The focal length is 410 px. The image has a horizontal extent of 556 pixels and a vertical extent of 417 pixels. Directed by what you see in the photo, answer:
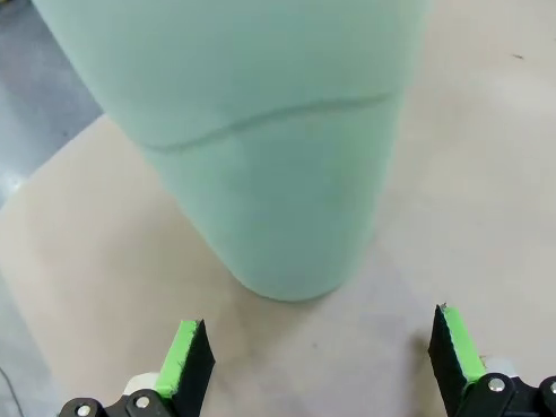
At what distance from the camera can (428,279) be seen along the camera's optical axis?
16.6 centimetres

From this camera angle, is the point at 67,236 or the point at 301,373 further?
the point at 67,236

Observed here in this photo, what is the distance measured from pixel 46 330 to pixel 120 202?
3.00 inches

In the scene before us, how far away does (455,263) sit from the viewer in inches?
6.59

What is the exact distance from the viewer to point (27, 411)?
3.141 feet

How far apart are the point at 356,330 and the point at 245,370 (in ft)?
0.15

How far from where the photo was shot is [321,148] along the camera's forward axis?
0.258ft

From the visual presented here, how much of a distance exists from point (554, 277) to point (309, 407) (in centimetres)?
12.3

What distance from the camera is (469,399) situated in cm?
8.4

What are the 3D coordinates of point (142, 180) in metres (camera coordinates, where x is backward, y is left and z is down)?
(-0.209, 0.072, -0.015)

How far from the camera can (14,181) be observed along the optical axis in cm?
133.2

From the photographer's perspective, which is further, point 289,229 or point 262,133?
point 289,229

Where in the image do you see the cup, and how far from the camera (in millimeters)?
[263, 114], 67 millimeters

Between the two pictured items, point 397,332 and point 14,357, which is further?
point 14,357

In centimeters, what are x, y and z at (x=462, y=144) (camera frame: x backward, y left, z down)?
(-19.9, -9.7, -3.4)

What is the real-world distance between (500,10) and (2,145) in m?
1.78

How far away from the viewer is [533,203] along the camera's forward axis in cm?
17.6

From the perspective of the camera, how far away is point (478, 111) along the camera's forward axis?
20.9 centimetres
